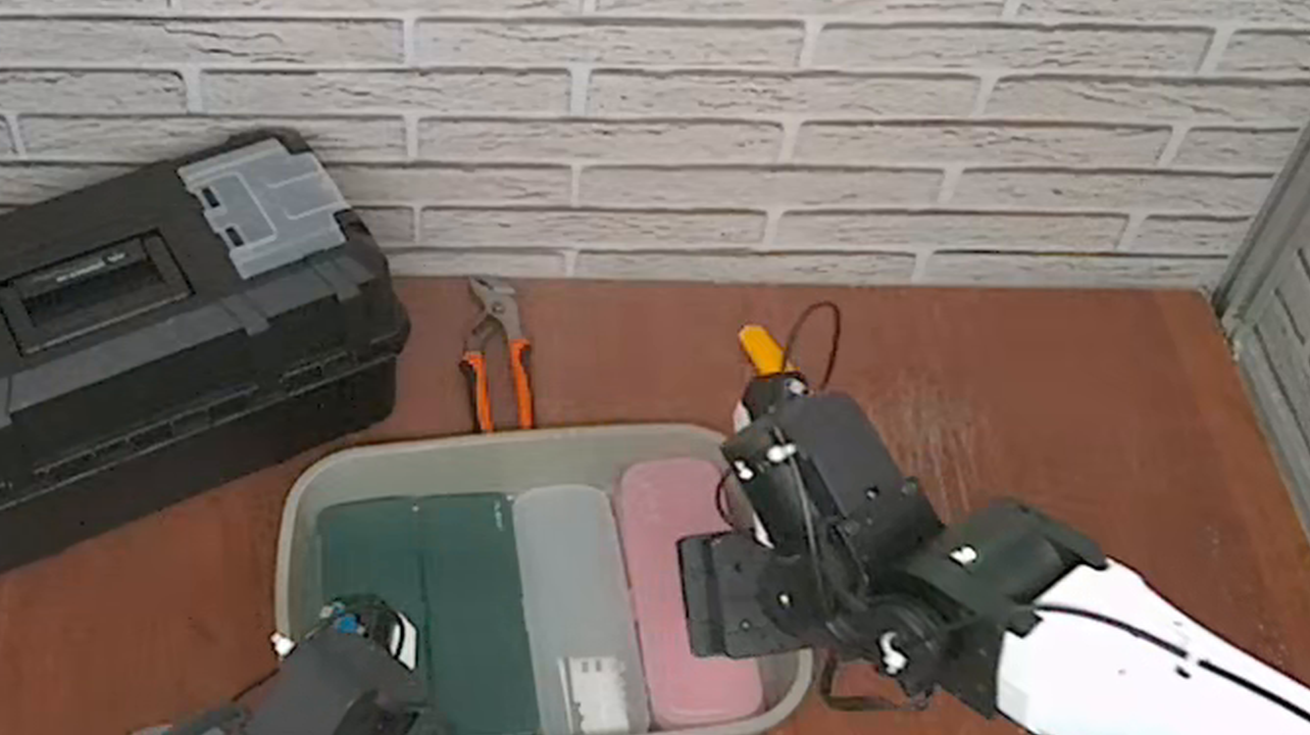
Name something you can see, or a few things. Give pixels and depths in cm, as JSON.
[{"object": "clear frosted pencil case", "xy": [577, 647], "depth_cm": 99.5}, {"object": "dark green flat pencil case", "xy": [477, 653], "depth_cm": 97.9}, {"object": "orange-handled pliers", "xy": [497, 328], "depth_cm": 119.9}]
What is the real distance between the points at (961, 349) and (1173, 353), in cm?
18.1
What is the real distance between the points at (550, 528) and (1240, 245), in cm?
66.2
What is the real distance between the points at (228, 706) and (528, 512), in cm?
46.0
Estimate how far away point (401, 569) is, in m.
1.016
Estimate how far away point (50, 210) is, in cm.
103.8
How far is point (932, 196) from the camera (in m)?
1.209
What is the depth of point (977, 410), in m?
1.154
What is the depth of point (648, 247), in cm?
124.8
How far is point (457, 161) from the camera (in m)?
1.171
